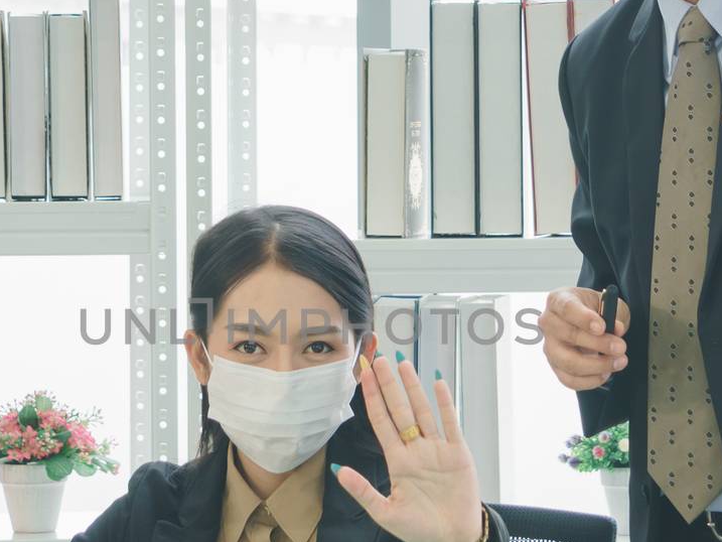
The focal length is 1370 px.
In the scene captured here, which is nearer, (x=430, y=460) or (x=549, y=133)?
(x=430, y=460)

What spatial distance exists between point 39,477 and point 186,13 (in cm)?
74

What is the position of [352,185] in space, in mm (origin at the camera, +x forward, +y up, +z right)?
(2965, 184, -18)

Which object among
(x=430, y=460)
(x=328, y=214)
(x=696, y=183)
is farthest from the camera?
(x=328, y=214)

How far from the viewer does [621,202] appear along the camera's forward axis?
1473 mm

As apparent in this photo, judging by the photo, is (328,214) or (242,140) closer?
(242,140)

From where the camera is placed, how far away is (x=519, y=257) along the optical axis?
208 centimetres

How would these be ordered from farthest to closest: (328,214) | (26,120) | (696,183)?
1. (328,214)
2. (26,120)
3. (696,183)

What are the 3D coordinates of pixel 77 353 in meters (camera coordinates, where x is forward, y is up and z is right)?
(2.99, -0.18, -0.63)

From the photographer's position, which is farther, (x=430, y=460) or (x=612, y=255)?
(x=612, y=255)

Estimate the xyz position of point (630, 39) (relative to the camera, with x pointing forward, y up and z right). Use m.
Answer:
(1.52, 0.25, 0.29)

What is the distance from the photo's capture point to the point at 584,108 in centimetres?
155

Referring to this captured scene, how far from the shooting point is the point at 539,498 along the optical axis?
292 cm

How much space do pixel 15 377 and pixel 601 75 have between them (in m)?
1.85

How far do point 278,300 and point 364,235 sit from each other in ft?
2.33

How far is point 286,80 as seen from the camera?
2964 millimetres

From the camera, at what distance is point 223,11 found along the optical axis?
327 centimetres

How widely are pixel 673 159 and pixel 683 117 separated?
0.04 m

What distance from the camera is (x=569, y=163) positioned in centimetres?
211

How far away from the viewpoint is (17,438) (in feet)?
6.83

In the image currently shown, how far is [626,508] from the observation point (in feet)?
7.21

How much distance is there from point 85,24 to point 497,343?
80 cm

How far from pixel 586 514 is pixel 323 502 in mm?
265
